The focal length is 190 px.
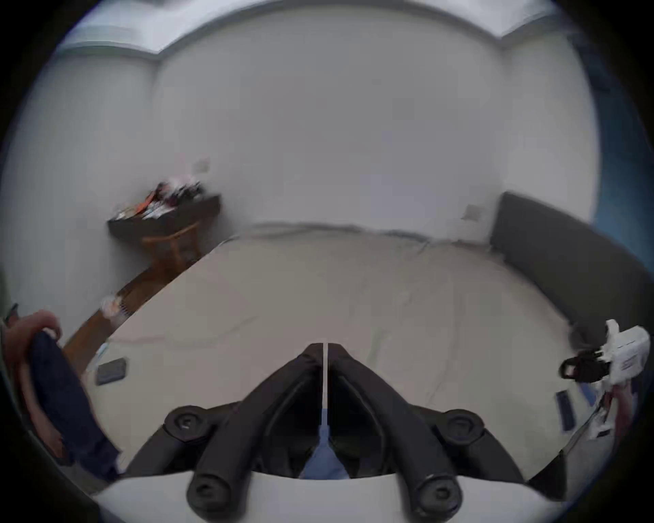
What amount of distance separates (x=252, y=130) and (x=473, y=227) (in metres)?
1.78

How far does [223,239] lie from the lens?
1455mm

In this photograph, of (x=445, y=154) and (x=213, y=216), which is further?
(x=213, y=216)

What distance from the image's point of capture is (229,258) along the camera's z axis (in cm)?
89.1

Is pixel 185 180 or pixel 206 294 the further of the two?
pixel 185 180

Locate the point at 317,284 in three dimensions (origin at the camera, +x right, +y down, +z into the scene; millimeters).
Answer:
(-37, 85, 728)

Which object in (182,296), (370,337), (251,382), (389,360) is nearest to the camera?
(251,382)

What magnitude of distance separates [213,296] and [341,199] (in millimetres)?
977

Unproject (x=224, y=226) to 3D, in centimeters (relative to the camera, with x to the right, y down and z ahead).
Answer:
(-83.1, -28.6, 140.8)

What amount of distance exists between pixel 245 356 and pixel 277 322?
14.3cm

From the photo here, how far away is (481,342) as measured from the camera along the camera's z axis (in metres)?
0.45

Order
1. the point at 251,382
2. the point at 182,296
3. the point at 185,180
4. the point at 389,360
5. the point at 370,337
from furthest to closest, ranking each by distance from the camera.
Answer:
1. the point at 185,180
2. the point at 182,296
3. the point at 370,337
4. the point at 389,360
5. the point at 251,382

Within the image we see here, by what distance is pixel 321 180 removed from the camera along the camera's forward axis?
1203 mm

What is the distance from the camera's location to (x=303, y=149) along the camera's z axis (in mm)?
1115

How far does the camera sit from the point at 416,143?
1021mm

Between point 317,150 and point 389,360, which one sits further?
point 317,150

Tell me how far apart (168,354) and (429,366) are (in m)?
0.69

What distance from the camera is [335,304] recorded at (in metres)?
0.63

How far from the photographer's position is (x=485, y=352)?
415 millimetres

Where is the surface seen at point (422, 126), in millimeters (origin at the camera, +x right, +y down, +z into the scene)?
(618, -886, 960)

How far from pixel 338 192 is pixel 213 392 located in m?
1.23

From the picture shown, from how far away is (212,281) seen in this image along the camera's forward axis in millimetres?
704

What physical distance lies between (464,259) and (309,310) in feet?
3.38
